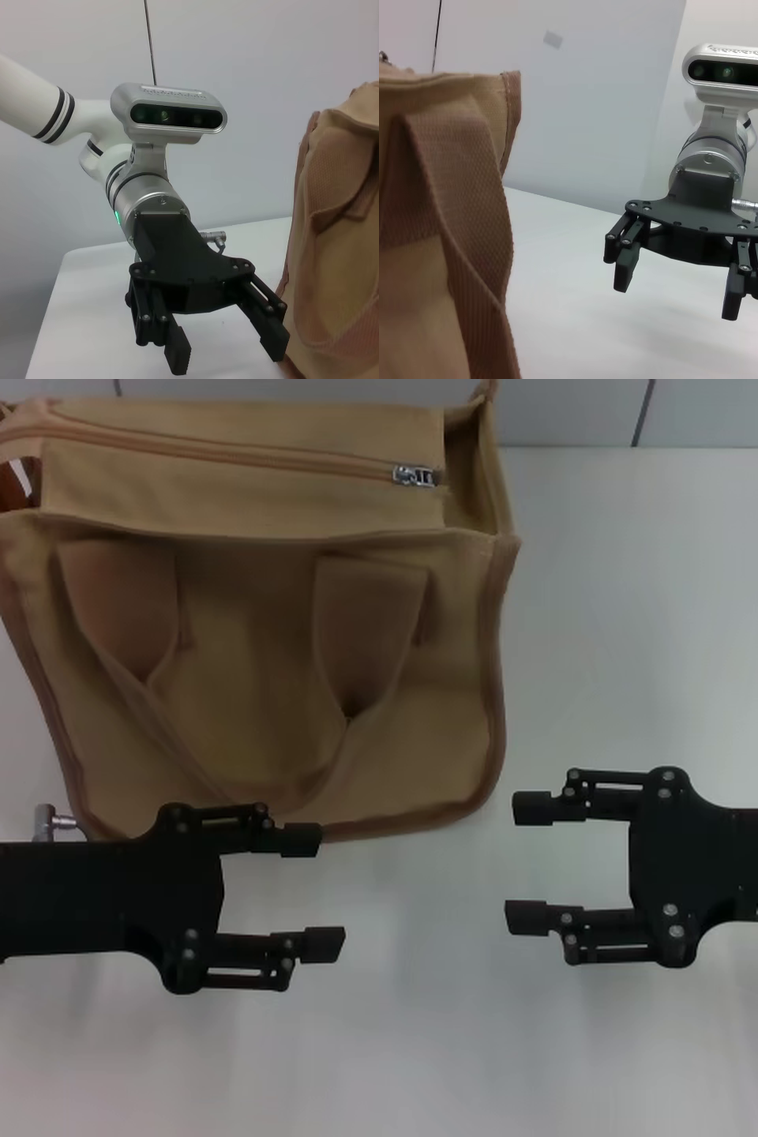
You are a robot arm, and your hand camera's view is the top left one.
- estimated depth of the point at column 76, row 356: 48.5 cm
- depth reading for the bag at pixel column 371, row 238: 28.1 cm
- distance camera to the point at column 64, row 196: 80.8 cm
- estimated depth of the point at column 98, row 266: 71.0 cm
- the point at column 208, row 73 distance to camera: 80.6 cm
- closest to lens, the point at column 20, row 118 or the point at column 316, row 266: the point at column 316, row 266
